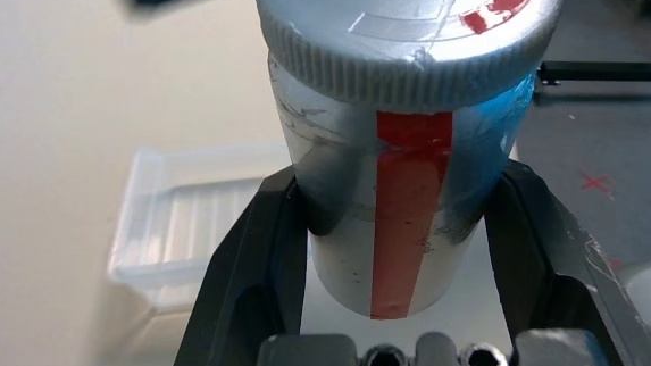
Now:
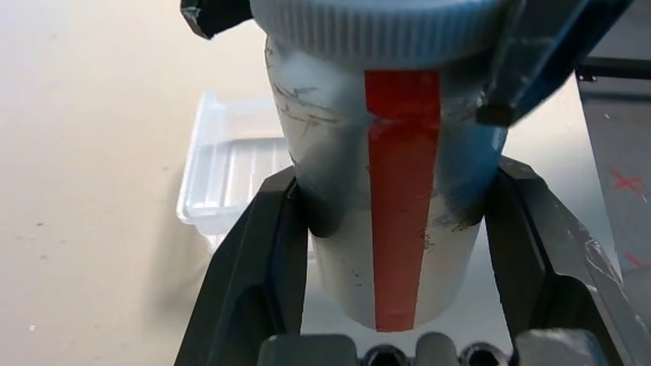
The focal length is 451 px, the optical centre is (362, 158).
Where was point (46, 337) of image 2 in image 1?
out of view
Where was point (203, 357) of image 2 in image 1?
on the gripper
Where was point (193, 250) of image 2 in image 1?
[134, 304]
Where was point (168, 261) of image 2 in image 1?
[108, 317]
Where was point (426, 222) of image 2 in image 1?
moved
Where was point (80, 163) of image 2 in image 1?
[21, 221]
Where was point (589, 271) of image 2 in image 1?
on the gripper
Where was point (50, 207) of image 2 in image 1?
out of view
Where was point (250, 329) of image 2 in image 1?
on the gripper
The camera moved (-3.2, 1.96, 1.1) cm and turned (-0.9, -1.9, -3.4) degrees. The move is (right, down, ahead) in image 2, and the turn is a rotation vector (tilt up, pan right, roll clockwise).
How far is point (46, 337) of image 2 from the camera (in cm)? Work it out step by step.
Same point in image 1: out of view, so can't triangulate
Depth ≈ 21.3 cm
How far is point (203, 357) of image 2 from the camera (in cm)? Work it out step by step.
Same point in image 1: it moves with the camera, so can't triangulate
Depth ≈ 6.7 cm
